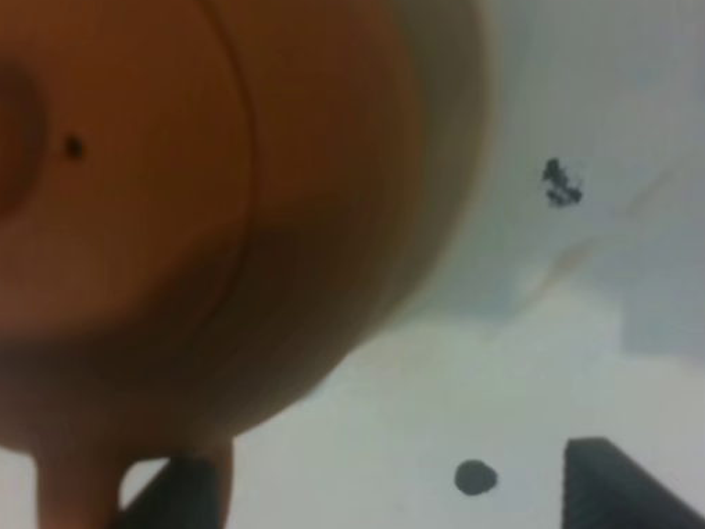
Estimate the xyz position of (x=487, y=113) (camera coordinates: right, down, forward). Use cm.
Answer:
(2.4, -2.7, 14.9)

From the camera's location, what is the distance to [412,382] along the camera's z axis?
0.17 m

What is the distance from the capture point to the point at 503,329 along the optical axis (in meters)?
0.16

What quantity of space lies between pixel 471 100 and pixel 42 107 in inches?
3.13

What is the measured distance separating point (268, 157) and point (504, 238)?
0.227 feet

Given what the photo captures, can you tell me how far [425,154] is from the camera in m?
0.15

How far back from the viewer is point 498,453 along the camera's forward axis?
0.17 metres

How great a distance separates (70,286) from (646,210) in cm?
10.0

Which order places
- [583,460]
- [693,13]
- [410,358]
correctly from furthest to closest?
1. [410,358]
2. [693,13]
3. [583,460]

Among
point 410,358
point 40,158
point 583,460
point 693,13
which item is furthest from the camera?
point 410,358

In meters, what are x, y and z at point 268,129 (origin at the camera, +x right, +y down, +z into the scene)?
(-0.010, -0.015, 0.097)

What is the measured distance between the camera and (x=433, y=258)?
6.20 inches

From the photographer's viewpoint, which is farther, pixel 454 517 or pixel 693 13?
pixel 454 517

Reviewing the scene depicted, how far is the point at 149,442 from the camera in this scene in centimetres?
10.8

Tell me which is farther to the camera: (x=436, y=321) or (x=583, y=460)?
(x=436, y=321)

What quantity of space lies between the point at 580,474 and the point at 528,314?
4.5cm

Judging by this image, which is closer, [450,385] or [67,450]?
[67,450]

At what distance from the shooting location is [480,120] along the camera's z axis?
0.15 metres

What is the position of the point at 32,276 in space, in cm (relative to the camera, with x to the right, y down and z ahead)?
(-3.6, 0.1, 9.6)

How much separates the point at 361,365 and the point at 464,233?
33 millimetres

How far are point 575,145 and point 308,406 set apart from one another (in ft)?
0.23

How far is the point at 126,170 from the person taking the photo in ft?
0.30

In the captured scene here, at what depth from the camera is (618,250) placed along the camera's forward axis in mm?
152
